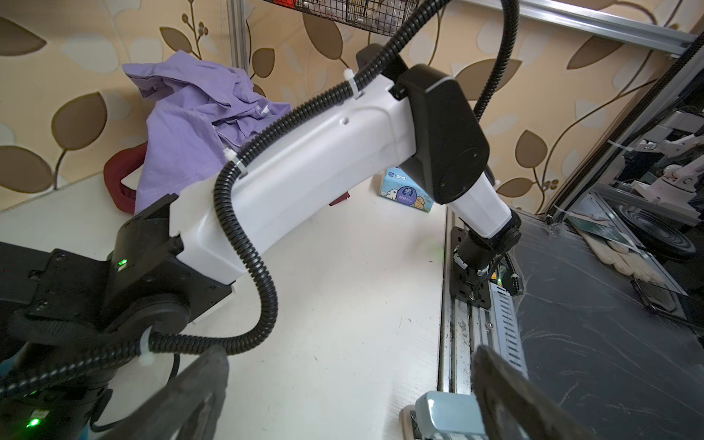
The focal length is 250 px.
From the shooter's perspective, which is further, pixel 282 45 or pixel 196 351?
pixel 282 45

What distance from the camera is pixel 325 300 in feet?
1.260

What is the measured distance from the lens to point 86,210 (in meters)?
0.424

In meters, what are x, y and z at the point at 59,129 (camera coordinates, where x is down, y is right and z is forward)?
(-0.152, -0.531, 0.447)

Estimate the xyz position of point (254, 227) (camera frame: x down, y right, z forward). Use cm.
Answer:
(0.6, -7.2, 18.4)

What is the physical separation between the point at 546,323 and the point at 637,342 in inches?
6.80

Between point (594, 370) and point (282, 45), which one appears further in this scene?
point (282, 45)

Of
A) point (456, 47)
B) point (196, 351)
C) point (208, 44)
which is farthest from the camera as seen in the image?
point (208, 44)

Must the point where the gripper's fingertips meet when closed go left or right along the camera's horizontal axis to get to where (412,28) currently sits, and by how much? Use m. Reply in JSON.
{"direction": "right", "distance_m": 0.041}

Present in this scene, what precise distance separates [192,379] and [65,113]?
2.118 ft

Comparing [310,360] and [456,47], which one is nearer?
[310,360]

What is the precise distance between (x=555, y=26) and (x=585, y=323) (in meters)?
0.558

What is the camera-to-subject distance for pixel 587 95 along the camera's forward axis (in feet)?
1.804

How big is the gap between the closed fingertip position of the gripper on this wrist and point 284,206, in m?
0.121

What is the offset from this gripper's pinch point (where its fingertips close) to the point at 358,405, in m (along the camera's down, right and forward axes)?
(0.157, 0.009, 0.198)

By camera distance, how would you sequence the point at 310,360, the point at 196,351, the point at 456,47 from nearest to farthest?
the point at 196,351
the point at 310,360
the point at 456,47

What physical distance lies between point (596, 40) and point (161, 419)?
2.641ft

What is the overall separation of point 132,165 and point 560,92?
0.904 meters

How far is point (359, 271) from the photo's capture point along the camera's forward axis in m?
0.439

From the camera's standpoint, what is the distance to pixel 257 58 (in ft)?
2.539

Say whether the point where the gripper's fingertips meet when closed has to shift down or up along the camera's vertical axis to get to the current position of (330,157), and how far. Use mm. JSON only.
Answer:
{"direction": "up", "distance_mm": 93}

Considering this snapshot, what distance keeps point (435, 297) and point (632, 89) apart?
1.963ft

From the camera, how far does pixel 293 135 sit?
0.588 feet

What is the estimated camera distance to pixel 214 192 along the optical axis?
16.4cm

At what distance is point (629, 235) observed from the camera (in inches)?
28.83

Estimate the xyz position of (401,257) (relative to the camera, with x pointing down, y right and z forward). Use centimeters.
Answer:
(7.1, 9.9, 48.3)

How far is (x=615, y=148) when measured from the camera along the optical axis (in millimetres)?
554
